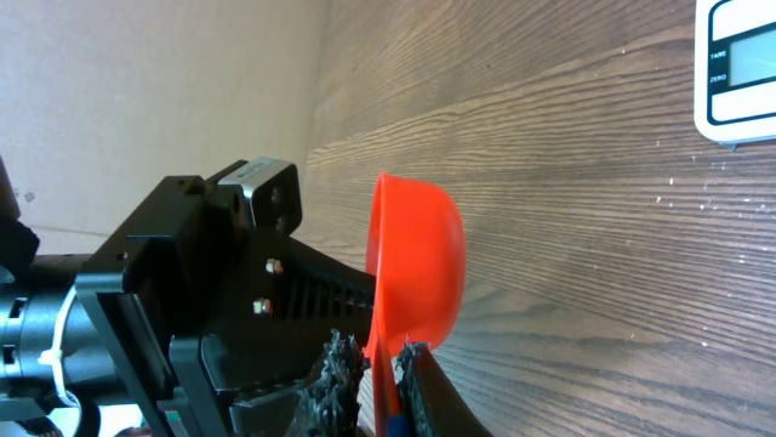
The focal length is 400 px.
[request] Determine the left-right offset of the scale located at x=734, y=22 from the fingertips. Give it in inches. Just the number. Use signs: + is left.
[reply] -6.0
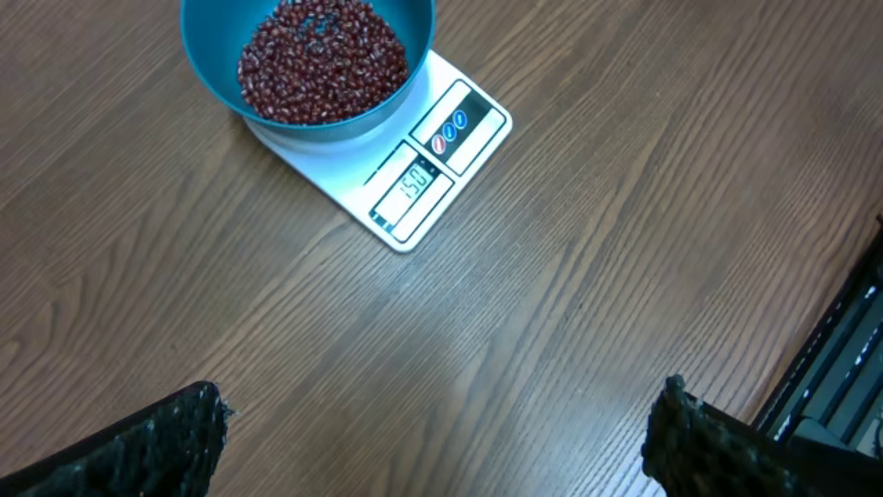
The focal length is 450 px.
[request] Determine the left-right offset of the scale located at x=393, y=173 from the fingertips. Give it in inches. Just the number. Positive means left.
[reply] 1.6
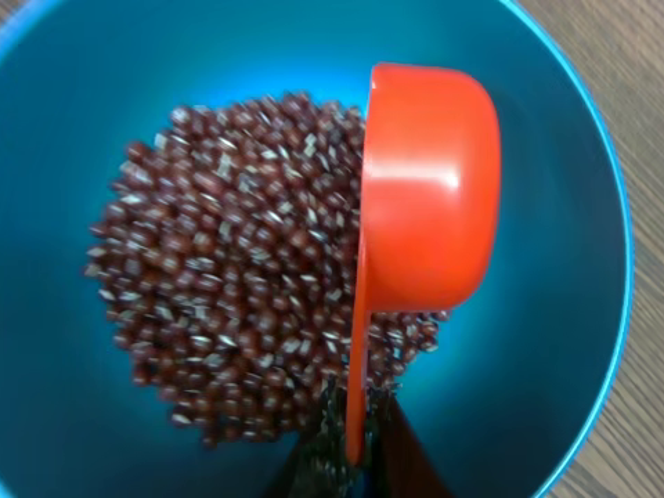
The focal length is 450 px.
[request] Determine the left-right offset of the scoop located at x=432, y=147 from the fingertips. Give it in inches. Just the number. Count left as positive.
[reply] -0.5
